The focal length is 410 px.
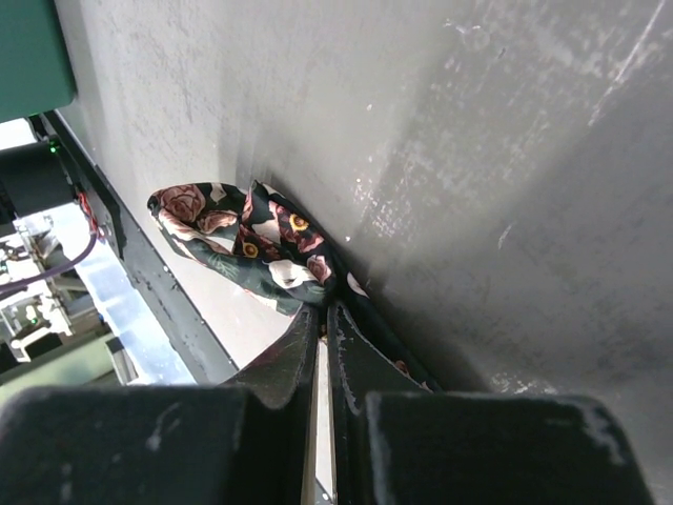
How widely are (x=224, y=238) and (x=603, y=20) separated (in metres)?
0.131

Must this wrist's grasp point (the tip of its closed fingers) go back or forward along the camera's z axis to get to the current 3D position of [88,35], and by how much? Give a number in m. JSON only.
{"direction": "forward", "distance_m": 0.093}

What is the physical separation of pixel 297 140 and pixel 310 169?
0.010 m

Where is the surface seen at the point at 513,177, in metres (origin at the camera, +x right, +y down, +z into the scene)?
(0.036, -0.016, 0.083)

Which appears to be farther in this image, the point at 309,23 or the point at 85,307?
the point at 85,307

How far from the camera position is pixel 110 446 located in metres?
0.032

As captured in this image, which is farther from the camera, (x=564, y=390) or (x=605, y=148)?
(x=564, y=390)

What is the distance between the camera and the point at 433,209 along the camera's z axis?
0.335 ft

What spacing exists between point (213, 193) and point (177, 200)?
15 mm

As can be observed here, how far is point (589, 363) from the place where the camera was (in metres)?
0.087

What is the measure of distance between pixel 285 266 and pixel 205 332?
194 millimetres

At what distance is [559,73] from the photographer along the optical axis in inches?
2.74

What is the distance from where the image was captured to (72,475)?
0.030 m

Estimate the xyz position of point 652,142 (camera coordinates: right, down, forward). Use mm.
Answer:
(50, -18, 64)

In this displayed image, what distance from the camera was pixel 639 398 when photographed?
82 millimetres

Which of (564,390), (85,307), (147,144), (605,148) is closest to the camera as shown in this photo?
(605,148)

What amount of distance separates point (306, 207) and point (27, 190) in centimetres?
35.2

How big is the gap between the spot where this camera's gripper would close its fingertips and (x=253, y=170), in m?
0.061

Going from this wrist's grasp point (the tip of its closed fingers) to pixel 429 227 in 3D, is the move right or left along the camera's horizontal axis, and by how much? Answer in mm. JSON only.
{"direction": "right", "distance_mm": 28}

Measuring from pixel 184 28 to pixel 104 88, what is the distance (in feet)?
0.450

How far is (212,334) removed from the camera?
0.991ft

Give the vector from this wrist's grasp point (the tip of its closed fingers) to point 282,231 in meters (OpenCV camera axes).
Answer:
(-0.016, -0.029, 0.000)

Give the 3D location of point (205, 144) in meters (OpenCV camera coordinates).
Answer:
(-0.059, -0.050, 0.184)

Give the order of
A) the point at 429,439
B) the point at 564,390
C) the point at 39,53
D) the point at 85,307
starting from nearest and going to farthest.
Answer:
the point at 429,439 < the point at 564,390 < the point at 39,53 < the point at 85,307

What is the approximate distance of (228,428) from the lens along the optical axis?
0.107 ft

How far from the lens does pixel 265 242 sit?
15.2 cm

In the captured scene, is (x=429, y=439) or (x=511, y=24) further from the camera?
(x=511, y=24)
